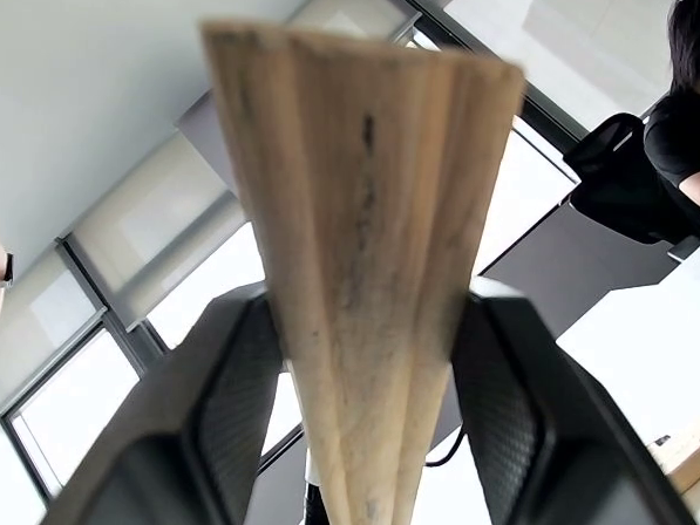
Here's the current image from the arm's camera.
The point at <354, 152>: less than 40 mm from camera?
No.

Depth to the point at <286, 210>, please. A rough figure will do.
66 mm.

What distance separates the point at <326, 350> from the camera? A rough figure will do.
82 mm.

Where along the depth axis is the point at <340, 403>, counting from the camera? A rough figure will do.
91 mm.

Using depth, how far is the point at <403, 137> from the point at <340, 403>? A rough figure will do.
66 mm.

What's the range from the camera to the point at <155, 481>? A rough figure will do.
56 mm.

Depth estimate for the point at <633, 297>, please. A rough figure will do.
746 mm.

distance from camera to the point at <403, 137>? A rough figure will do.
62 mm.

